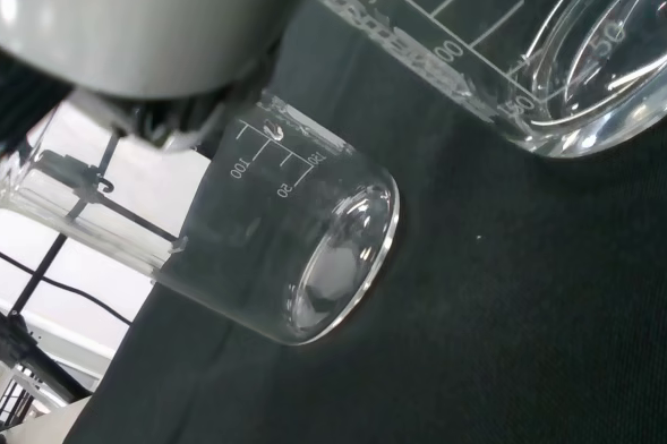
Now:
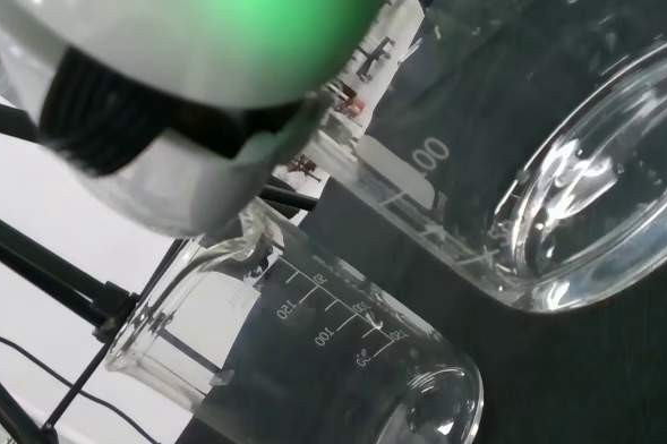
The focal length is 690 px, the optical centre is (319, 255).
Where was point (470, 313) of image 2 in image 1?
[393, 134]
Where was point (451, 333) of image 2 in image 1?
[375, 158]
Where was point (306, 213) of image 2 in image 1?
hidden
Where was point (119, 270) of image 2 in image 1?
hidden
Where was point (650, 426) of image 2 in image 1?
[545, 199]
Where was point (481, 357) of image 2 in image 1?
[400, 173]
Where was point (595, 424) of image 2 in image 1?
[495, 210]
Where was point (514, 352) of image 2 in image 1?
[429, 161]
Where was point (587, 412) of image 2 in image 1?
[489, 201]
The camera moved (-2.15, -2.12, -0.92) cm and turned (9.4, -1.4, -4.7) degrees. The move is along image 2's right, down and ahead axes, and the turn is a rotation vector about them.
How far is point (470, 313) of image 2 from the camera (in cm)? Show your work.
In image 1: (393, 134)
Lens distortion: small
Corrected for the turn = (393, 134) rotated by (-9.4, 1.4, 4.7) degrees = (414, 255)
Parallax in y = 255 - 313 = -58 px
Pixels from centre = 255 - 255 = 0 px
Depth = (focal length × move down - pixels from centre × move ahead) / parallax = (690 × (-2.12) - 0 × (-0.92)) / (-58) = (-1462.8 - 0) / (-58) = -1462.8 / (-58) = 25.2 cm
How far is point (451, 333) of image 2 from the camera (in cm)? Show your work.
In image 1: (375, 158)
Lens distortion: small
Corrected for the turn = (375, 158) rotated by (-9.4, 1.4, 4.7) degrees = (395, 277)
Parallax in x = 395 - 451 = -56 px
Pixels from centre = 395 - 319 = 76 px
Depth = (focal length × move right - pixels from centre × move ahead) / parallax = (690 × (-2.15) - 76 × (-0.92)) / (-56) = (-1483.5 - (-69.92)) / (-56) = -1413.58 / (-56) = 25.2 cm
